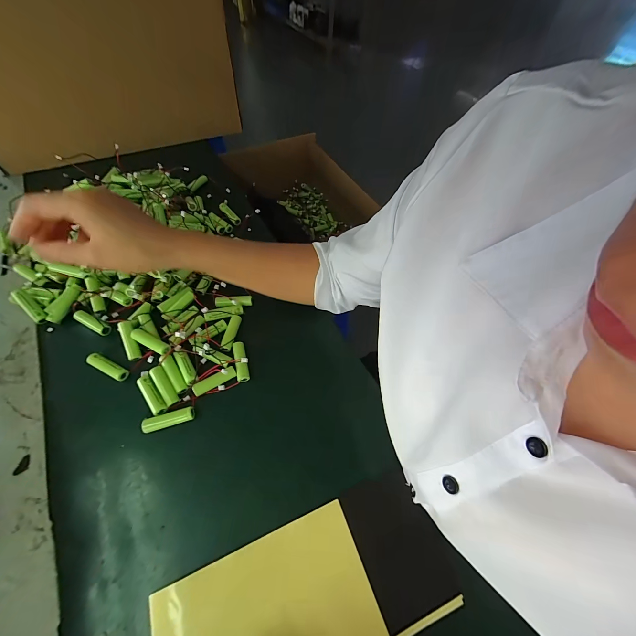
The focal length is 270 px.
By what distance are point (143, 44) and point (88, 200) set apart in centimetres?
63.1

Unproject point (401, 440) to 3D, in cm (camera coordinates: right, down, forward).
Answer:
(7.0, 10.2, 22.7)

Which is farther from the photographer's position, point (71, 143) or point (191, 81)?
point (71, 143)

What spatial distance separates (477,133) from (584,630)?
0.929 ft

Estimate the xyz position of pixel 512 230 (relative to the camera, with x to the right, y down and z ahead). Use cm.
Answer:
(11.4, -5.1, 15.8)

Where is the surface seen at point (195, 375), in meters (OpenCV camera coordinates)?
(-0.142, 0.066, 0.313)

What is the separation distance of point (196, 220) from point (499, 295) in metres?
0.440

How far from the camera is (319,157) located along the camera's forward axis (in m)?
0.717

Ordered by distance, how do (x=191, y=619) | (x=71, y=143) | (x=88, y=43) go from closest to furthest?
(x=191, y=619), (x=88, y=43), (x=71, y=143)

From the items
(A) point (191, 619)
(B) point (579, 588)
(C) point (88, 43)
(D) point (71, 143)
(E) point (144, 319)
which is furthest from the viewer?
(D) point (71, 143)

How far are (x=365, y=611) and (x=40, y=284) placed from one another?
0.540 m

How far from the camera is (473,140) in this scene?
16.3cm

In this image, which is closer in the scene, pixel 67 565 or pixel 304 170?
pixel 67 565

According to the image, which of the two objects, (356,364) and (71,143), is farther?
(71,143)

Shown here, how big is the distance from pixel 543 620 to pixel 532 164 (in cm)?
26.5

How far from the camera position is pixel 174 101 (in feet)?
2.332

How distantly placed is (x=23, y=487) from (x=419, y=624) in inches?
15.04

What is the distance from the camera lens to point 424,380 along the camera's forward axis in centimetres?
20.7

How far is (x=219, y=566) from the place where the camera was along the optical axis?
235mm

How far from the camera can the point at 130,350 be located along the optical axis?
32.6cm

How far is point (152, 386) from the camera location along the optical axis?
0.308 m

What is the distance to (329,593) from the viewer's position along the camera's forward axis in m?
0.234

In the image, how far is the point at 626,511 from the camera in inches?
5.33
